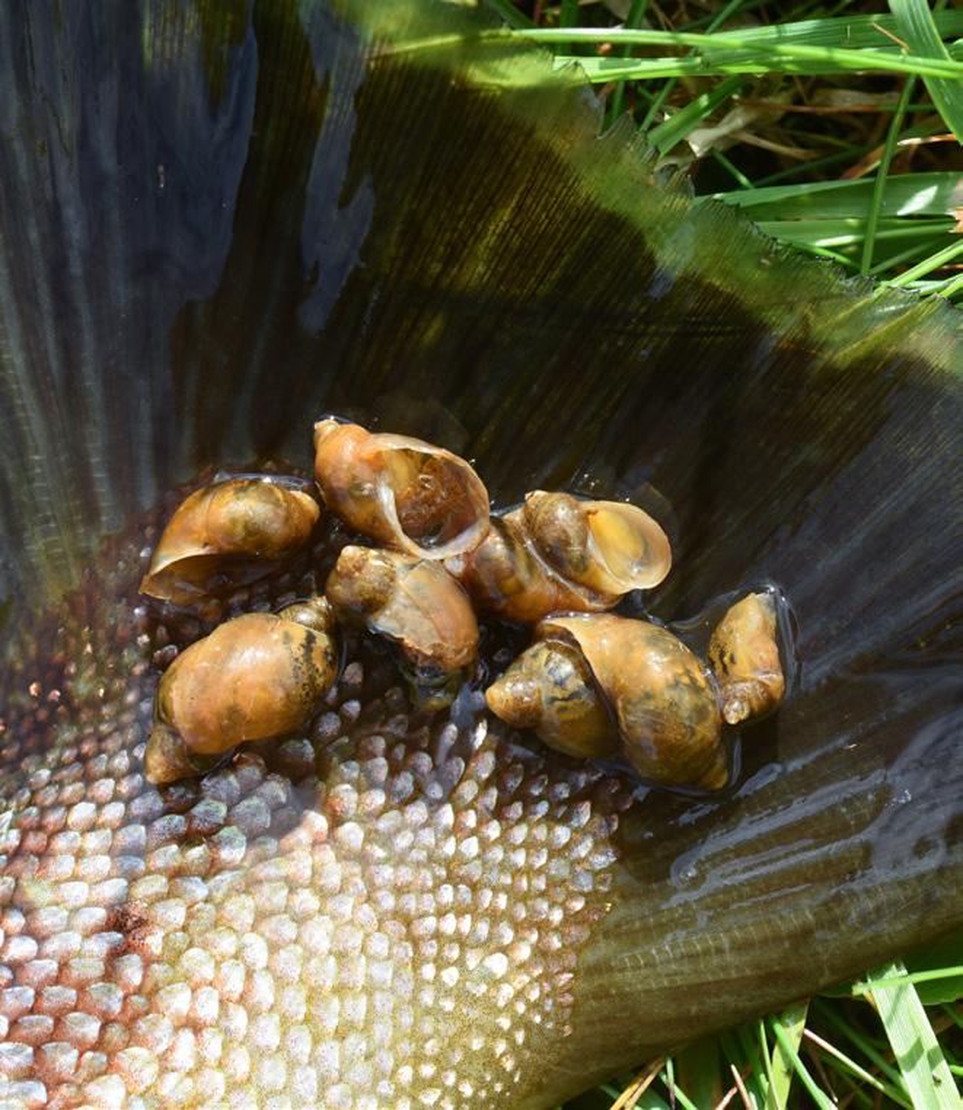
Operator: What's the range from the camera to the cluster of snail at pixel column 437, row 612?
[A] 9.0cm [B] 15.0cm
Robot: [B]
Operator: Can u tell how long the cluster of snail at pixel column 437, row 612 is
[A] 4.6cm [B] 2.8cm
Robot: [A]
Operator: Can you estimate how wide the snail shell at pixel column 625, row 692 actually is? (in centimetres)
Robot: 1.0cm.
